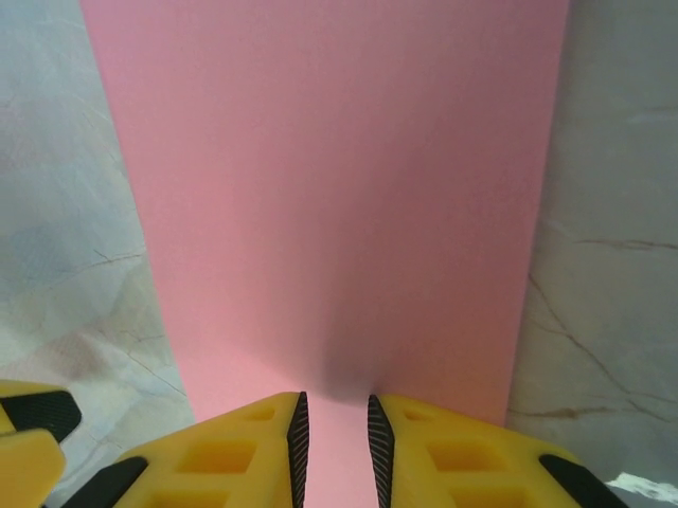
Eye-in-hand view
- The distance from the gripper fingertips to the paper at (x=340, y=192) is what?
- 5.0 cm
